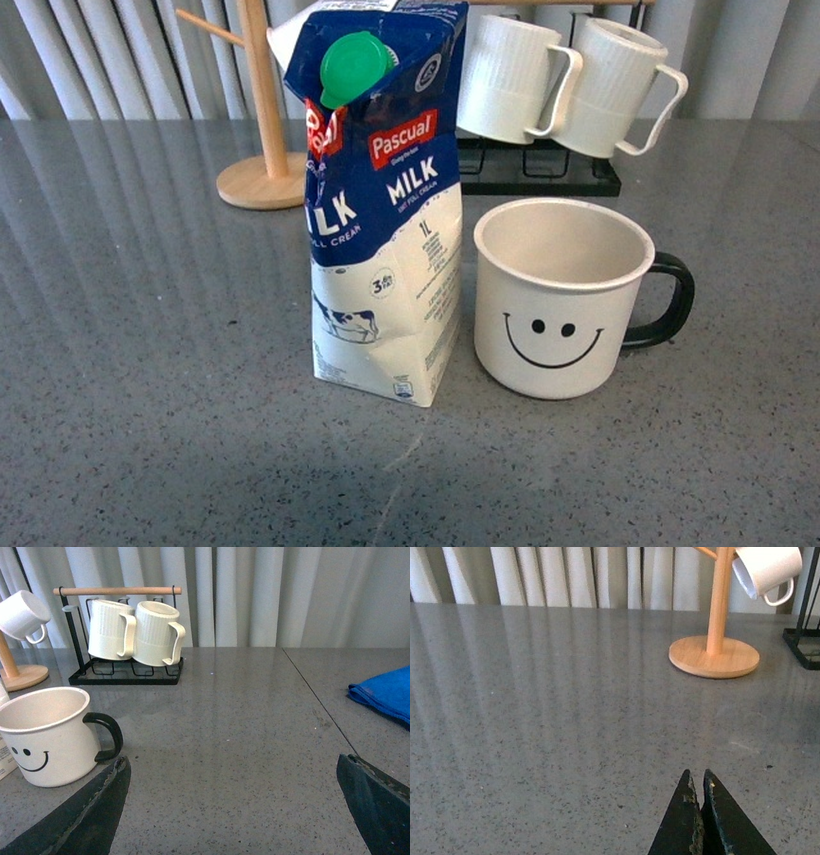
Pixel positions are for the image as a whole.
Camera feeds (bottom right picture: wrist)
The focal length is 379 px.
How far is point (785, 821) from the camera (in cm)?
28.5
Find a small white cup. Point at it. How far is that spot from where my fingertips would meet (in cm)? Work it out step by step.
Where the fingertips would meet: at (689, 775), depth ≈ 10.2 cm
Small white cup: at (766, 562), depth ≈ 45.0 cm
Forward = object depth - fingertip depth = 45.0 - 10.2 = 34.8 cm
Right of the fingertips ≈ 12.3 cm
Down from the fingertips ≈ -18.1 cm
Distance = sqrt(forward^2 + right^2 + down^2) = sqrt(34.8^2 + 12.3^2 + (-18.1)^2) = 41.1 cm
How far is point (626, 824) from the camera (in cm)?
27.7
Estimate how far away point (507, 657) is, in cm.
53.2
